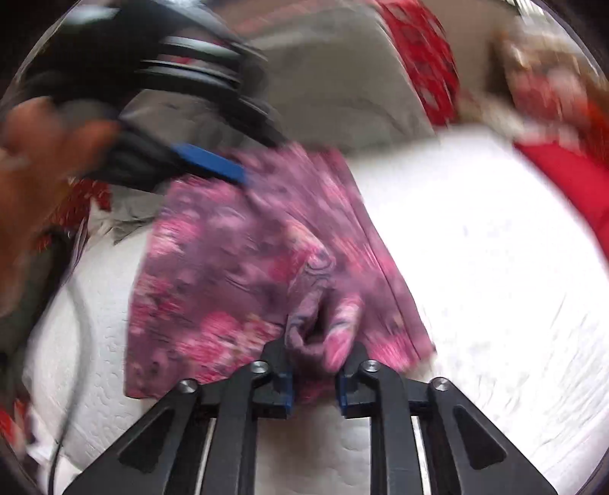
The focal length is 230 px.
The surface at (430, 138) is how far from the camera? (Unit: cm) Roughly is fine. Roughly 30 centimeters
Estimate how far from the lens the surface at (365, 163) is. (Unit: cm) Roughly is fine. Roughly 30 centimeters
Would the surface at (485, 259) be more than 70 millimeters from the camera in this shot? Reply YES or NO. YES
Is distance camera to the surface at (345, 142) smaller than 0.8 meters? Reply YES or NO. YES
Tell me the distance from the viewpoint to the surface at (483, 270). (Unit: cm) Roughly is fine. Roughly 15 centimeters
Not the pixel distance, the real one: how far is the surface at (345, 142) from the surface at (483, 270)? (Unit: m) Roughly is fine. Roughly 0.25 meters
